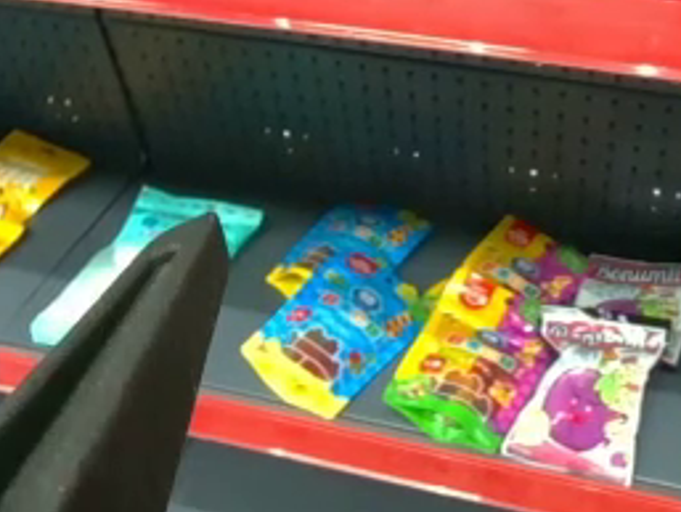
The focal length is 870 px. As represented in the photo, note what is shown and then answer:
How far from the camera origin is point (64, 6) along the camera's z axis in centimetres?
89.8

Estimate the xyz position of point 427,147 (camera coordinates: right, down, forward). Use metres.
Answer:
(0.087, -0.105, 0.846)

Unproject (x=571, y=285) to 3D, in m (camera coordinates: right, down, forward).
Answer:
(0.209, 0.027, 0.764)

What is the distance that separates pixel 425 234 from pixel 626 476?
0.316m

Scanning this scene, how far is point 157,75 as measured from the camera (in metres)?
0.916

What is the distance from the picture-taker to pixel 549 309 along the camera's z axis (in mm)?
714

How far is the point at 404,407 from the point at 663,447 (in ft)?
0.680

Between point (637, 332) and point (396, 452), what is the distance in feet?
0.721

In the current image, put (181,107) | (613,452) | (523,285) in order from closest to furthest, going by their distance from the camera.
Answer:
(613,452) → (523,285) → (181,107)

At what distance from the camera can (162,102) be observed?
936 mm

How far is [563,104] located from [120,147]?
49.0 cm

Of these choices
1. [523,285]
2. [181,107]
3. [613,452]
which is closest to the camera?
[613,452]

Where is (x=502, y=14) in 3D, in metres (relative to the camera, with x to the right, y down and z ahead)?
(0.076, -0.112, 0.401)

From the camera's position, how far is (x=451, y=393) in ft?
2.238

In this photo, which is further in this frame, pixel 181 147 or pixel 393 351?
pixel 181 147

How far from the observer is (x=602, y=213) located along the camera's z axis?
0.817m

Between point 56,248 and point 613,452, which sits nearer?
point 613,452

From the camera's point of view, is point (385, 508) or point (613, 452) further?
point (385, 508)

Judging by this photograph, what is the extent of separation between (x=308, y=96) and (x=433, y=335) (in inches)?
10.90

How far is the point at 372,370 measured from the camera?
72.2 cm

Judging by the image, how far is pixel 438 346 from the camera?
0.721m

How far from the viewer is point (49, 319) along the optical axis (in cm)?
81.2

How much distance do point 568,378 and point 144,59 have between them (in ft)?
1.725
